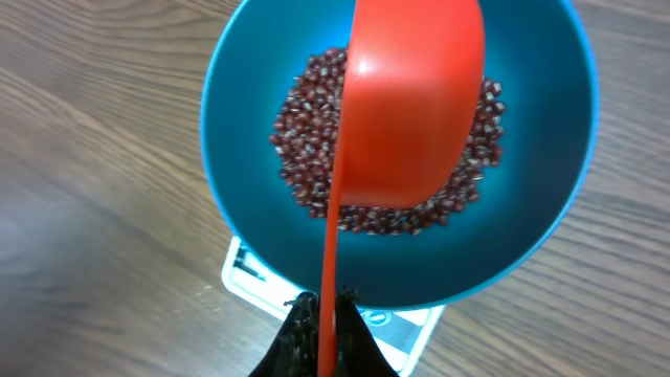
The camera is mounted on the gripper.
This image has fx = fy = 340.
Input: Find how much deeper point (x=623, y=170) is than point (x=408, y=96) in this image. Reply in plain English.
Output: Relative to point (x=408, y=96), point (x=623, y=170) is further back by 0.118 m.
